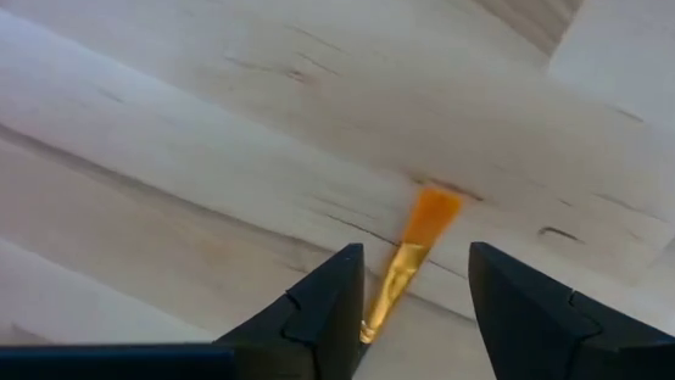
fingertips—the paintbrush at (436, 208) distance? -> 18 mm
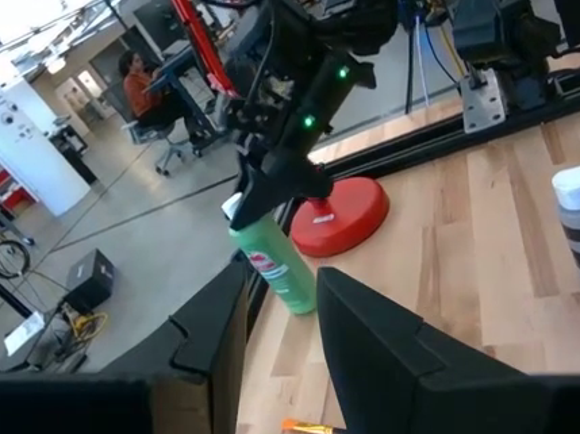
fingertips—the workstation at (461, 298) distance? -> 374 mm
